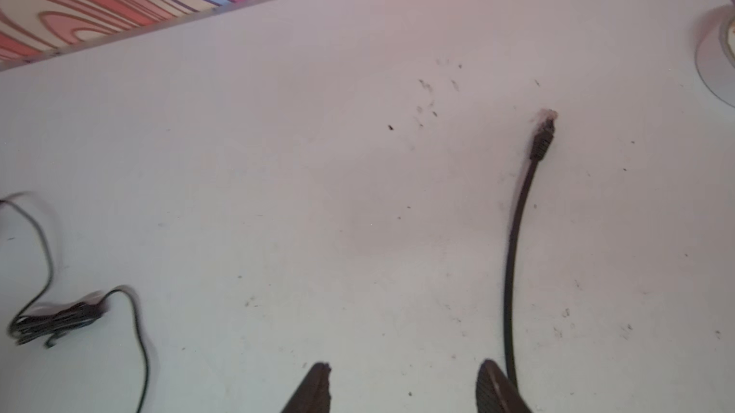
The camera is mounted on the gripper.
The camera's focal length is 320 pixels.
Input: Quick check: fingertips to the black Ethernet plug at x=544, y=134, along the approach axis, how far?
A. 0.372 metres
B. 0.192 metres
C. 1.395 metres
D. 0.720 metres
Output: B
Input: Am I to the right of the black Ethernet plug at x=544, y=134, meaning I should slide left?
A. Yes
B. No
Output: B
